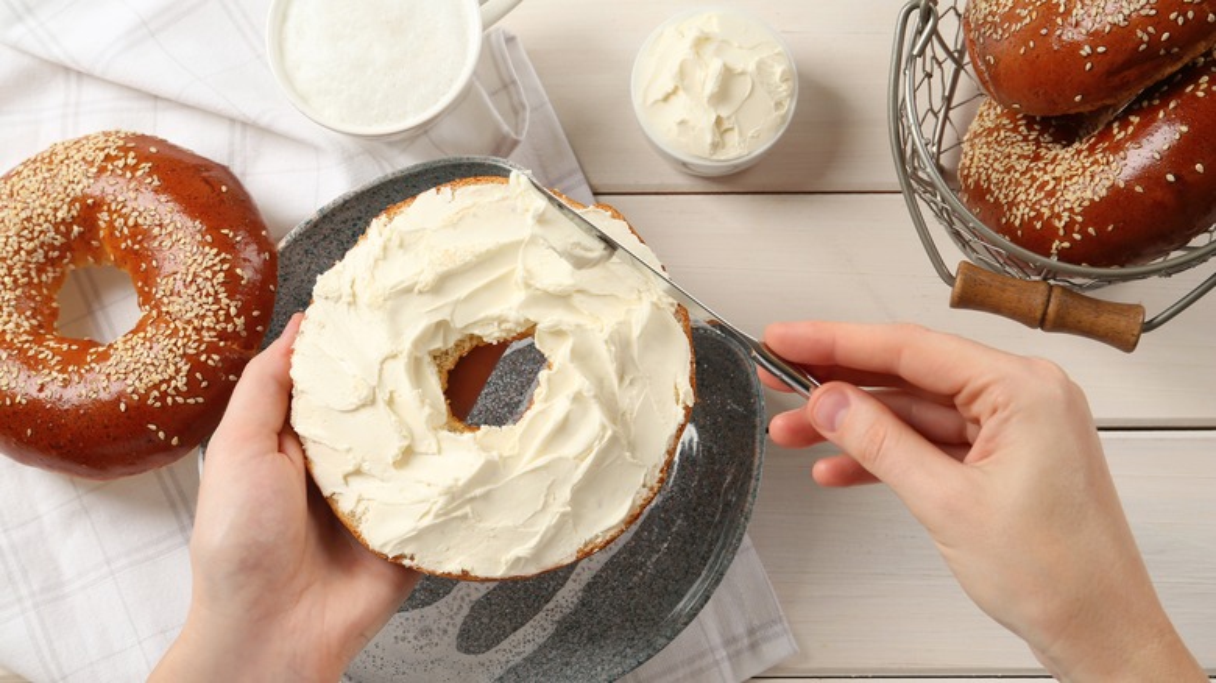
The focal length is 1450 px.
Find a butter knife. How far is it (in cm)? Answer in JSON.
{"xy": [689, 301], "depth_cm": 50.4}
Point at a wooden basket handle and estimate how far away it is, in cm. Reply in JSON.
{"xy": [1046, 306], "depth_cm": 49.9}
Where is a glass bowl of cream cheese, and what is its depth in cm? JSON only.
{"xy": [714, 89], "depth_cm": 55.9}
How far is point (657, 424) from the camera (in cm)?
49.9
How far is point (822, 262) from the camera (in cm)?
60.2
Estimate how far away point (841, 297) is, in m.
0.601
